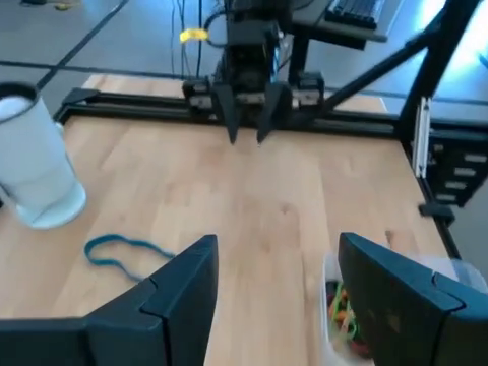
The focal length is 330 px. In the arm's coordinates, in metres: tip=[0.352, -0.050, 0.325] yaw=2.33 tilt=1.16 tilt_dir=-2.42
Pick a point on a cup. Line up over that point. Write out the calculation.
Cup: pixel (20, 151)
Where the gripper would land: below the picture
Gap right in the picture ≈ -0.278 m
Gap up in the picture ≈ 0.255 m
Picture right, in the arm's axes = (cos(yaw), sin(yaw)) = (cos(2.33), sin(2.33)) = (-0.688, 0.725)
Picture up, in the arm's axes = (-sin(yaw), cos(yaw)) = (-0.725, -0.688)
Move = gap right * picture right + gap up * picture up = -0.278 * (-0.688, 0.725) + 0.255 * (-0.725, -0.688) = (0.006, -0.377) m
New position = tip + move = (0.352, -0.050) + (0.006, -0.377) = (0.358, -0.427) m
Distance to move = sqrt(0.006^2 + (-0.377)^2) = 0.377 m
Already lined up (within 0.02 m)? 0.377 >= 0.02, so no
